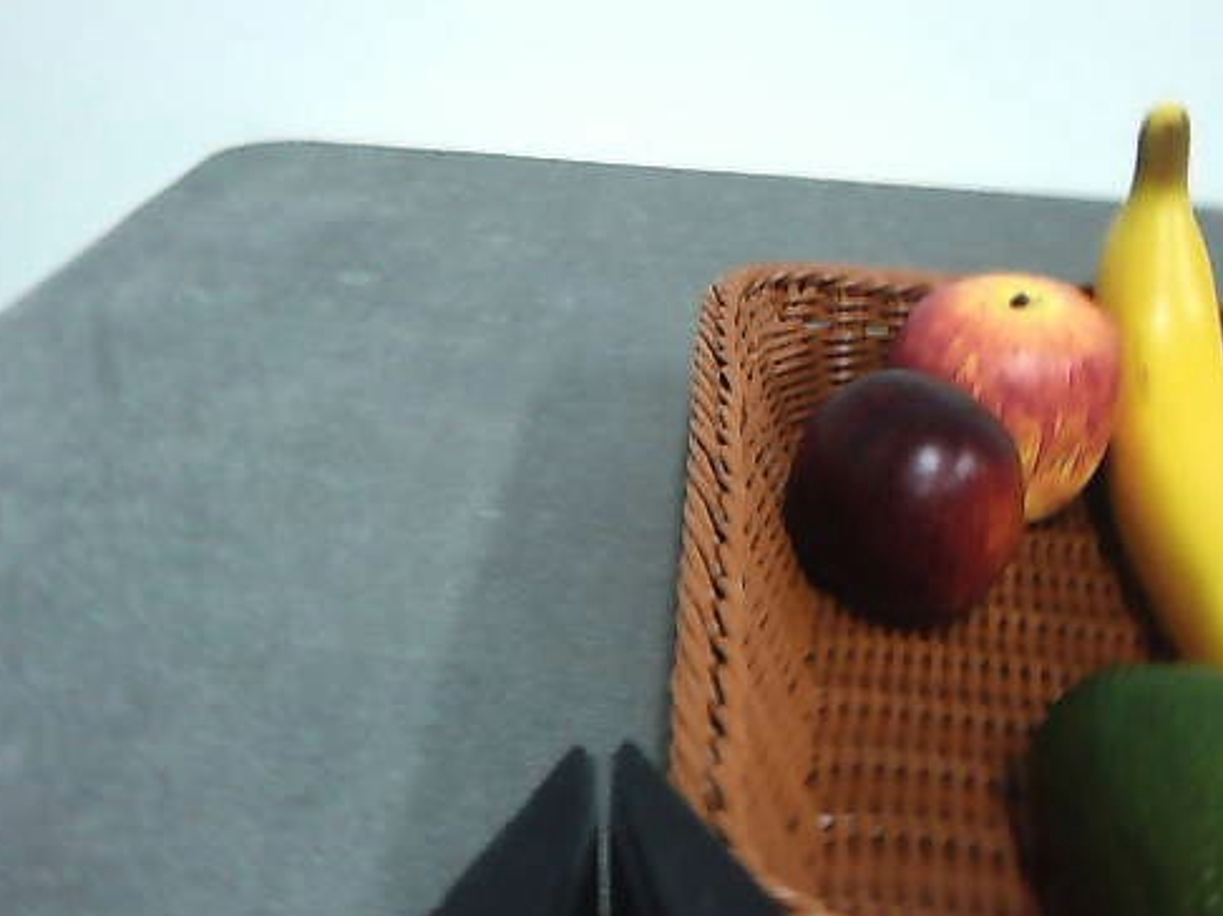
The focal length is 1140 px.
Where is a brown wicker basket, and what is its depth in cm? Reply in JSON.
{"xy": [751, 655], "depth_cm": 23.6}
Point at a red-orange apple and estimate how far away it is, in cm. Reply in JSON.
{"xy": [1015, 371], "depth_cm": 32.6}
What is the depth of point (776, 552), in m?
0.305
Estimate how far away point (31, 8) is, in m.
0.660
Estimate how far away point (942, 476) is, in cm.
29.0
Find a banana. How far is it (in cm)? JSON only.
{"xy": [1209, 476], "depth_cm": 31.8}
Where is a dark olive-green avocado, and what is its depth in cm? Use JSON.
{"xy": [1204, 824], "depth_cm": 20.5}
